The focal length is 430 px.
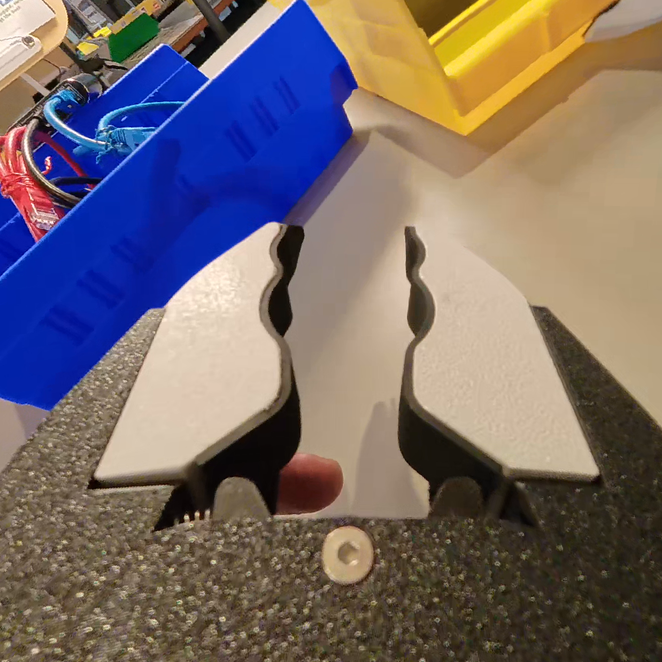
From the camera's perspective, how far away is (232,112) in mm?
240

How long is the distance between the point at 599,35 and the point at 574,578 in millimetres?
281

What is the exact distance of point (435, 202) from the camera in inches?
9.26

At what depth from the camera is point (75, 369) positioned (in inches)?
9.56

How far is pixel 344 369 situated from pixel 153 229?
13.2 centimetres

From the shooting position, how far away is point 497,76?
209 mm

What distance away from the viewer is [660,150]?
17.8 centimetres

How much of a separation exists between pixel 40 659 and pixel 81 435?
30 millimetres

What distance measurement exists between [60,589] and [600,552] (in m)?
0.065

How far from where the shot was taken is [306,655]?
0.048 metres

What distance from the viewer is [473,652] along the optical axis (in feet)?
0.157

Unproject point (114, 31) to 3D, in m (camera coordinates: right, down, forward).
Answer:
(-1.064, -1.491, 1.953)

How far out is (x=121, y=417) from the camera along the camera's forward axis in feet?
0.245

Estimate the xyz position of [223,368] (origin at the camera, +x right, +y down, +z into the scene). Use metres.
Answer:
(-0.019, 0.006, 0.081)

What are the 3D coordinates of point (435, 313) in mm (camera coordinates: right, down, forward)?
(22, -5, 90)

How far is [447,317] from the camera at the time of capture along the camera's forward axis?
0.292 ft
